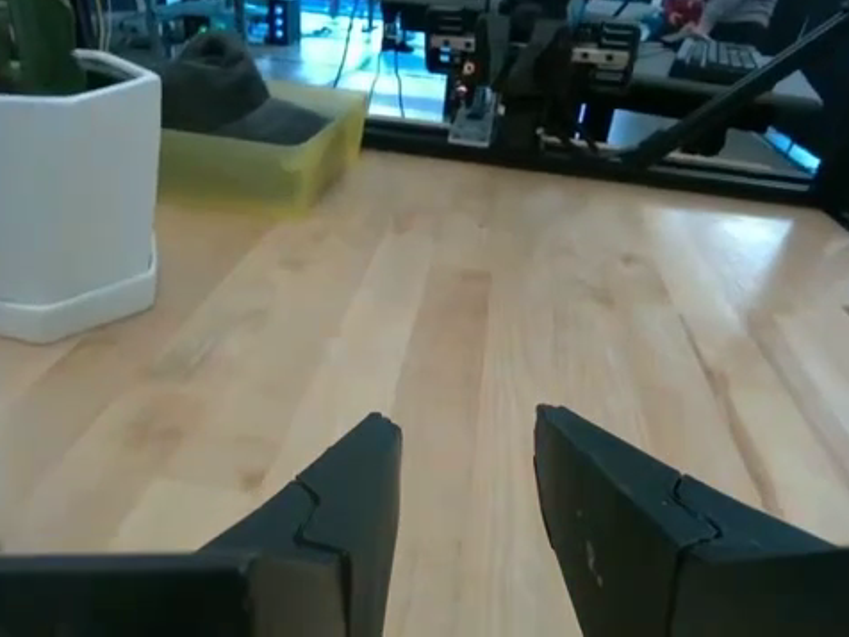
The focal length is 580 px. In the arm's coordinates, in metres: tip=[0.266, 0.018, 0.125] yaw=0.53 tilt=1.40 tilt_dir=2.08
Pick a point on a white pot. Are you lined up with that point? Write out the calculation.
White pot: pixel (31, 170)
Spot straight below the gripper: below the image
Offset right in the image ≈ -0.195 m
Offset up in the image ≈ 0.197 m
Image right, in the arm's axes = (cos(yaw), sin(yaw)) = (cos(0.53), sin(0.53)) = (0.863, 0.506)
Image up, in the arm's axes = (-sin(yaw), cos(yaw)) = (-0.506, 0.863)
Move = offset right × image right + offset up × image up = -0.195 × (0.863, 0.506) + 0.197 × (-0.506, 0.863) = (-0.268, 0.071) m
Goal = tip + move = (0.266, 0.018) + (-0.268, 0.071) = (-0.002, 0.089) m
Length of the move = √((-0.268)² + 0.071²) = 0.277 m
Lined up (within 0.02 m)? 0.277 ≥ 0.02, so no
